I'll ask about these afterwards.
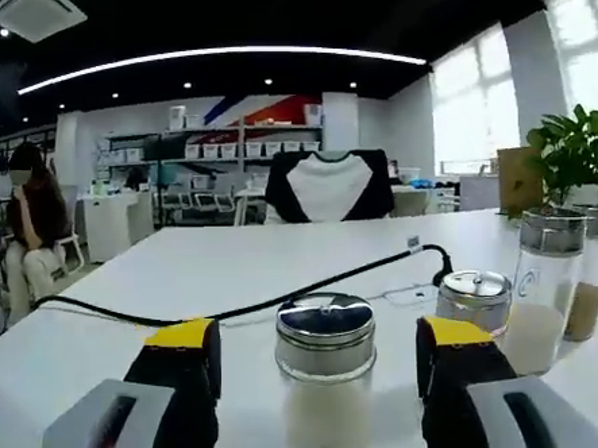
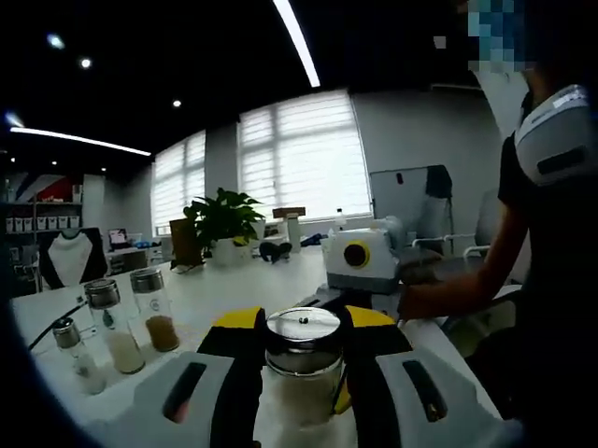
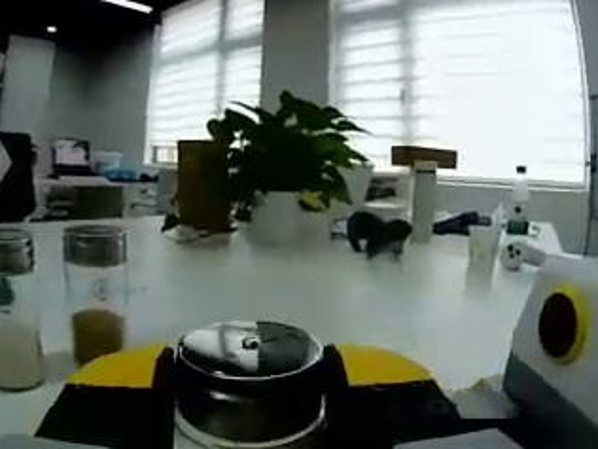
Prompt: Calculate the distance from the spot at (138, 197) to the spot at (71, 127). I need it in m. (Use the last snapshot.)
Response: approx. 2.65 m

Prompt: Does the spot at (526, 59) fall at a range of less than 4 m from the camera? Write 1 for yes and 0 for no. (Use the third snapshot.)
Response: 1

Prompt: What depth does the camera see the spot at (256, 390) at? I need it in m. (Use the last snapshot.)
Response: approx. 0.10 m

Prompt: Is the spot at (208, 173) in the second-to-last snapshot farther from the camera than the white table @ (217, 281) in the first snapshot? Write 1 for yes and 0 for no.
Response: 1

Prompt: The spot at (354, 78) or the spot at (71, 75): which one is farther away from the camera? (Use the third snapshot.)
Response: the spot at (71, 75)

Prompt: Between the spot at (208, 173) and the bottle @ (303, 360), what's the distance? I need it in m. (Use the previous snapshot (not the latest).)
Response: approx. 3.17 m

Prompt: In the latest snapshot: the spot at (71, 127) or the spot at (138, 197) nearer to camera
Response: the spot at (138, 197)

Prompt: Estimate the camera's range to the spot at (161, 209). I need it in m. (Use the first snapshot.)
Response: approx. 3.22 m

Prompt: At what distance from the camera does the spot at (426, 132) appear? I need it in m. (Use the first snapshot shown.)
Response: approx. 4.00 m

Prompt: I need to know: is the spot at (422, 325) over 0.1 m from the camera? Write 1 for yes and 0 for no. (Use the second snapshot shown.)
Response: 1

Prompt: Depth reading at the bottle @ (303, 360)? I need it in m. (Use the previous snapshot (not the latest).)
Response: approx. 0.08 m

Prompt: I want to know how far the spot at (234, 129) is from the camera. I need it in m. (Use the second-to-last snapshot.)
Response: approx. 2.63 m

